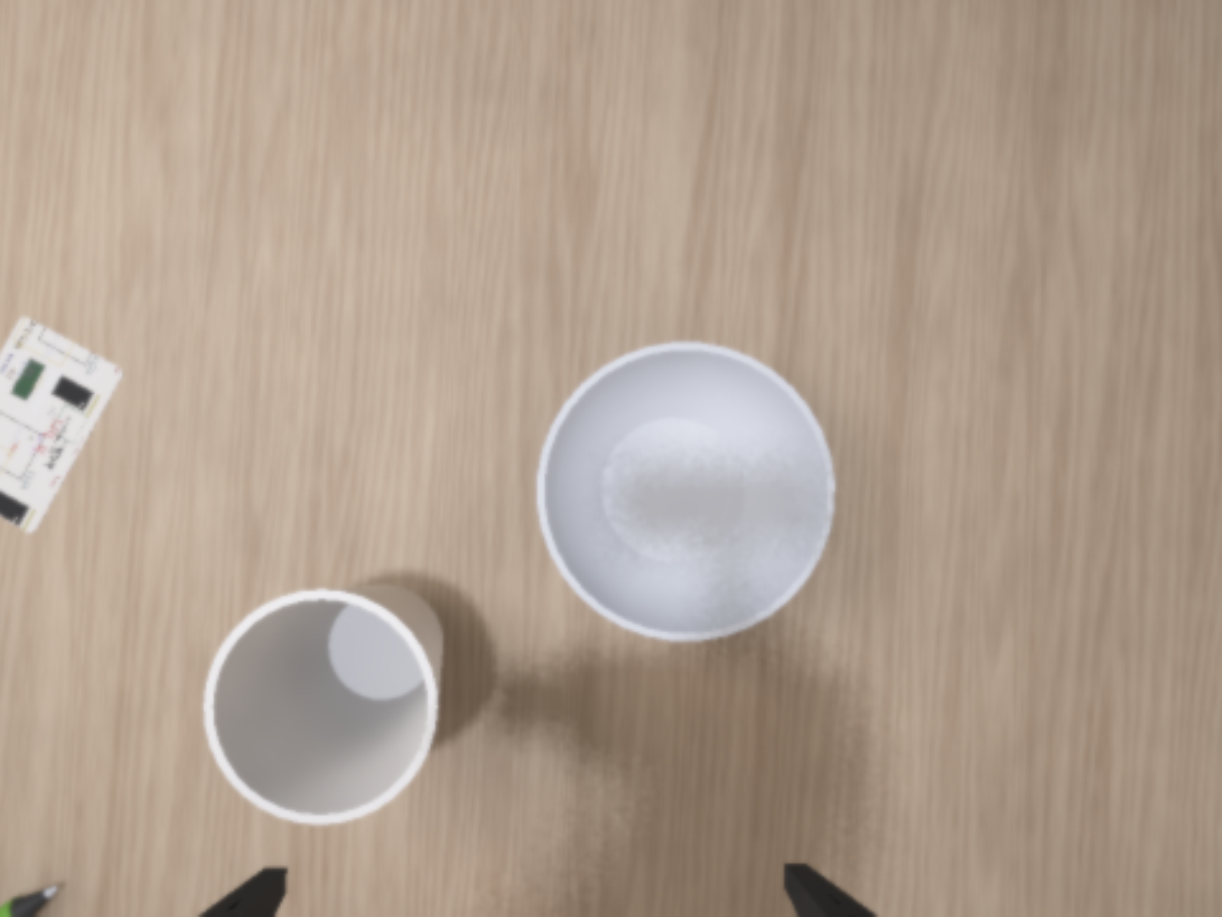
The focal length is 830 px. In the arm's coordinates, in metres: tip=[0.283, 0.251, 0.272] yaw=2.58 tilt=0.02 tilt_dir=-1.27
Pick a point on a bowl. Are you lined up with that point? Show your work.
Bowl: pixel (686, 492)
Where the gripper would land: (546, 631)
Error right in the image ~ 0.064 m
Error up in the image ~ 0.064 m
Image right, in the arm's axes = (cos(yaw), sin(yaw)) = (cos(2.58), sin(2.58)) = (-0.846, 0.533)
Image up, in the arm's axes = (-sin(yaw), cos(yaw)) = (-0.533, -0.846)
Move = error right * image right + error up * image up = 0.064 * (-0.846, 0.533) + 0.064 * (-0.533, -0.846) = (-0.088, -0.020) m
New position = tip + move = (0.283, 0.251) + (-0.088, -0.020) = (0.195, 0.231) m
Distance to move = sqrt((-0.088)**2 + (-0.020)**2) = 0.090 m
Lined up (within 0.02 m)? 0.090 >= 0.02, so no
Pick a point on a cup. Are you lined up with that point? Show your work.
Cup: pixel (327, 701)
Where the gripper would land: (546, 631)
Error right in the image ~ -0.093 m
Error up in the image ~ -0.025 m
Image right, in the arm's axes = (cos(yaw), sin(yaw)) = (cos(2.58), sin(2.58)) = (-0.846, 0.533)
Image up, in the arm's axes = (-sin(yaw), cos(yaw)) = (-0.533, -0.846)
Move = error right * image right + error up * image up = -0.093 * (-0.846, 0.533) + (-0.025) * (-0.533, -0.846) = (0.092, -0.028) m
New position = tip + move = (0.283, 0.251) + (0.092, -0.028) = (0.375, 0.223) m
Distance to move = sqrt(0.092**2 + (-0.028)**2) = 0.096 m
Lined up (within 0.02 m)? 0.096 >= 0.02, so no
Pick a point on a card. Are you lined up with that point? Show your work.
Card: pixel (26, 424)
Where the gripper would land: (546, 631)
Error right in the image ~ -0.239 m
Error up in the image ~ 0.094 m
Image right, in the arm's axes = (cos(yaw), sin(yaw)) = (cos(2.58), sin(2.58)) = (-0.846, 0.533)
Image up, in the arm's axes = (-sin(yaw), cos(yaw)) = (-0.533, -0.846)
Move = error right * image right + error up * image up = -0.239 * (-0.846, 0.533) + 0.094 * (-0.533, -0.846) = (0.152, -0.207) m
New position = tip + move = (0.283, 0.251) + (0.152, -0.207) = (0.435, 0.044) m
Distance to move = sqrt(0.152**2 + (-0.207)**2) = 0.257 m
Lined up (within 0.02 m)? 0.257 >= 0.02, so no
